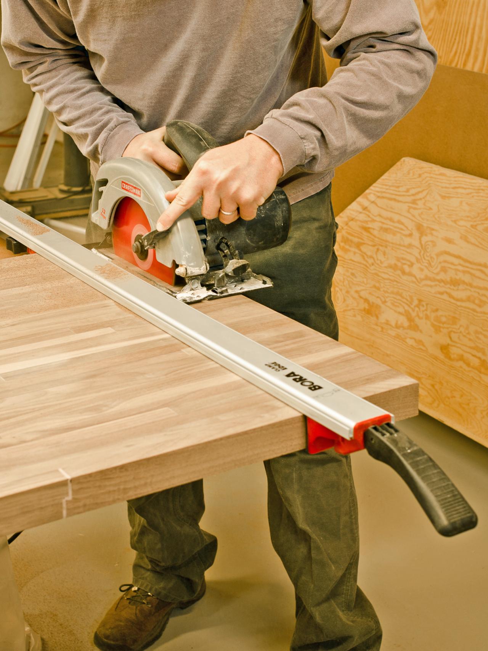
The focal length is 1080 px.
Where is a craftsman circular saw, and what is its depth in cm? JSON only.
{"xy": [189, 237], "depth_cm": 131.8}
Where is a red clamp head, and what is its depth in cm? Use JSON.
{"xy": [337, 441], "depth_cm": 110.1}
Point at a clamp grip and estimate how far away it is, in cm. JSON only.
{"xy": [407, 468], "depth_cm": 103.0}
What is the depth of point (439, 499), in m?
1.013
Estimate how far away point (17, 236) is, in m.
1.536
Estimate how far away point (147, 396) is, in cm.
112.9
